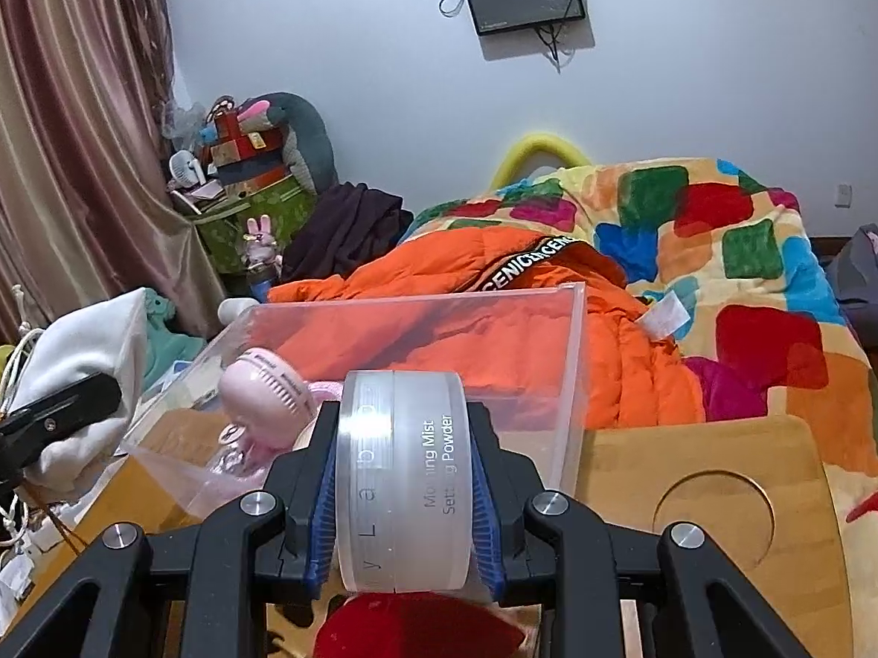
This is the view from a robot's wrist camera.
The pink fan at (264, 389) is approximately 5.6 centimeters in width.
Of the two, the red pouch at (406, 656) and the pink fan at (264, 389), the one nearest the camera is the red pouch.
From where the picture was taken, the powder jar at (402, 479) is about 9.3 centimeters away.
